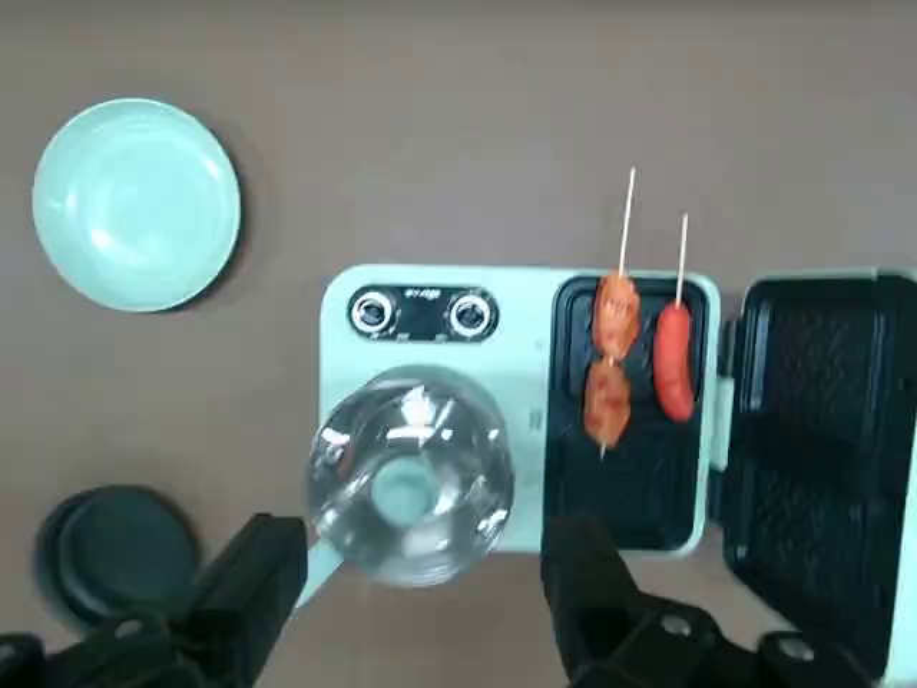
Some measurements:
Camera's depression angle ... 85°
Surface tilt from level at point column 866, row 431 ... 74°
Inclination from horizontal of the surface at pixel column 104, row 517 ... 6°
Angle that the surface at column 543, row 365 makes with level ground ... 2°
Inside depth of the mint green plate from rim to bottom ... 16 mm
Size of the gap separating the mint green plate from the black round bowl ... 179 mm
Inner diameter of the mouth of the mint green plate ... 188 mm
